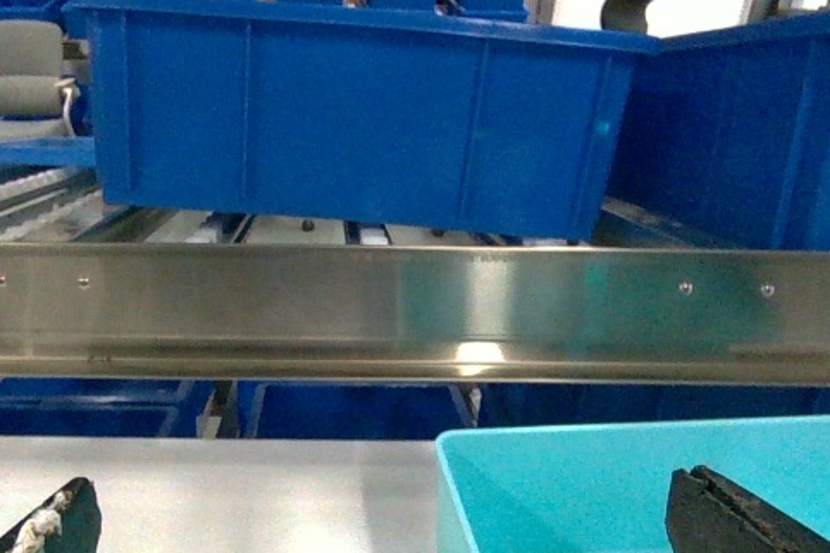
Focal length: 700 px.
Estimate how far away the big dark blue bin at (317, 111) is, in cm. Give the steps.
Real size: about 43.6 cm
Endpoints: (96, 94), (616, 136)
Apparent size = sqrt((616 - 96)^2 + (136 - 94)^2) = 522 px
Depth = focal length * real size / apparent size = 700 * 43.6 / 522 = 58.5 cm
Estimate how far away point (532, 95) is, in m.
0.571
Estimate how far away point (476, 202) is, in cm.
61.3
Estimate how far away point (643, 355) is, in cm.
49.3
